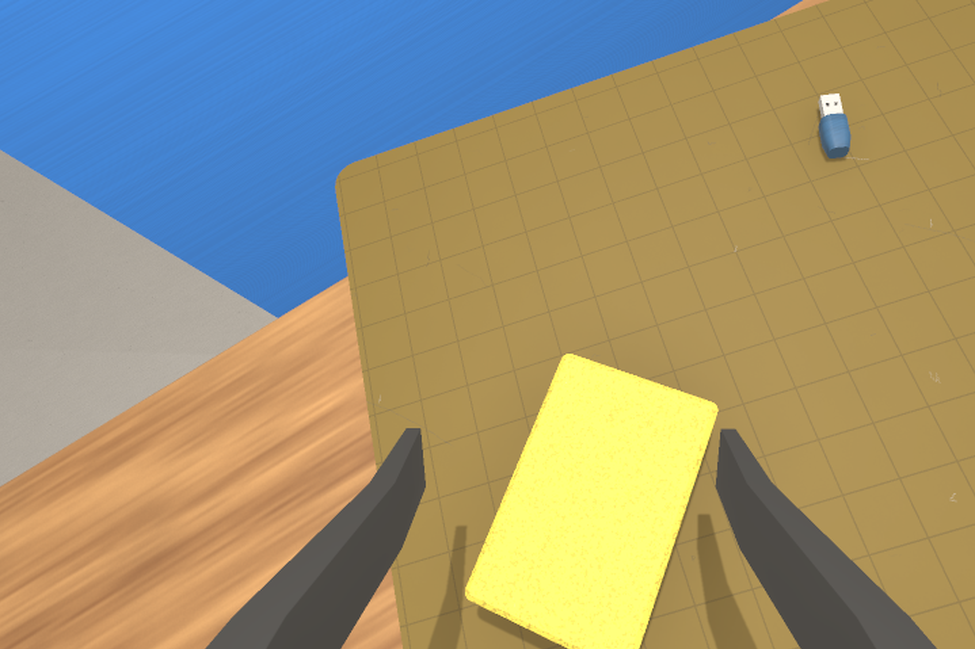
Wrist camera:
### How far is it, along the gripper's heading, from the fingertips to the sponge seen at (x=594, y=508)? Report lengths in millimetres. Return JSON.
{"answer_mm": 25}

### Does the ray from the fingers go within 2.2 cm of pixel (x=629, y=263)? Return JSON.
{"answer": false}

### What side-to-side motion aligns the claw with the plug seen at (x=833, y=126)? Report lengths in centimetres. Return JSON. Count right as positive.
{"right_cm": 11.5}

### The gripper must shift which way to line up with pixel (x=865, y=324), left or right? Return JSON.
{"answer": "right"}

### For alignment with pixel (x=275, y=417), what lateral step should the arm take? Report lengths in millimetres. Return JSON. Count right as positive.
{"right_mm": -133}

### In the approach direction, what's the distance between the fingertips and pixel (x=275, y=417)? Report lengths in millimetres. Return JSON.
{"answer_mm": 96}

